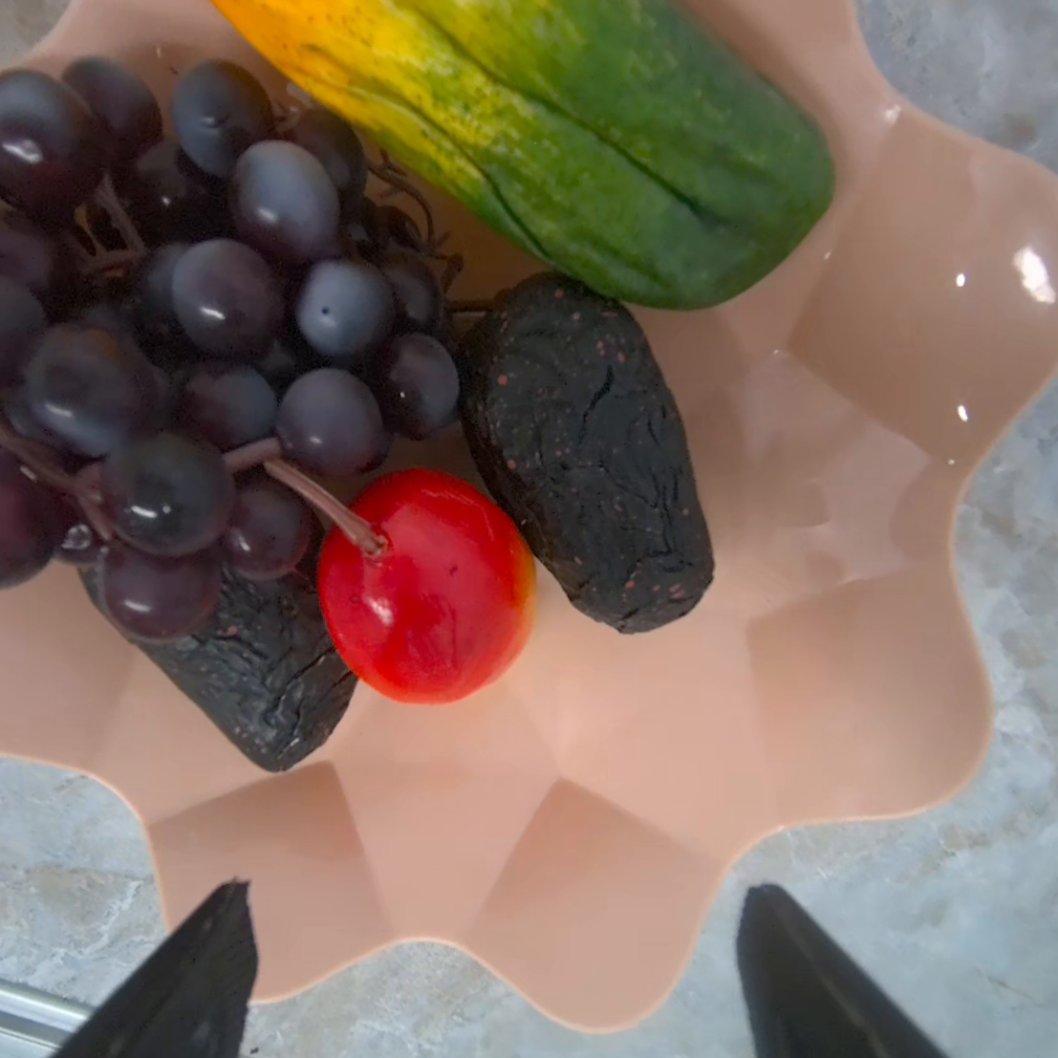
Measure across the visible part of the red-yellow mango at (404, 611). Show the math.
Physical size ≈ 4.4 cm
Edge pixels: (349, 667), (504, 512)
Size in the image = sqrt((504 - 349)^2 + (667 - 512)^2) = 219 px
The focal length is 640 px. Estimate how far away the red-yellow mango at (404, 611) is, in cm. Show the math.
Depth = focal length * physical size / size in the image = 640 * 4.4 / 219 = 12.9 cm
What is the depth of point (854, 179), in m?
0.14
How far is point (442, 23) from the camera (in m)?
0.11
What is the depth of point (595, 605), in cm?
15.8
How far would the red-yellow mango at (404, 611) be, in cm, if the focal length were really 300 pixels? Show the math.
Depth = focal length * physical size / size in the image = 300 * 4.4 / 219 = 6.0 cm
